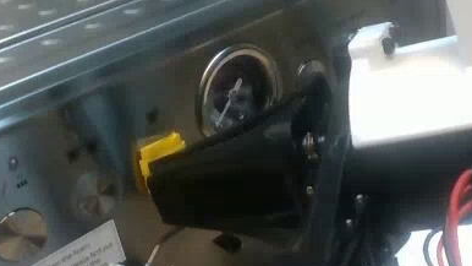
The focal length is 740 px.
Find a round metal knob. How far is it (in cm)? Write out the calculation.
Pixel: (21, 231)
Edges: (11, 213), (27, 257)
Size in pixels = √((27 - 11)² + (257 - 213)²) = 47 px
Actual size ≈ 1.6 cm
Distance = focal length · actual size / size in pixels = 740 · 1.6 / 47 = 25.2 cm
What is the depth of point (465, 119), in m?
0.234
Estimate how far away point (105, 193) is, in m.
0.268
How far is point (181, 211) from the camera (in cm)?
27.8
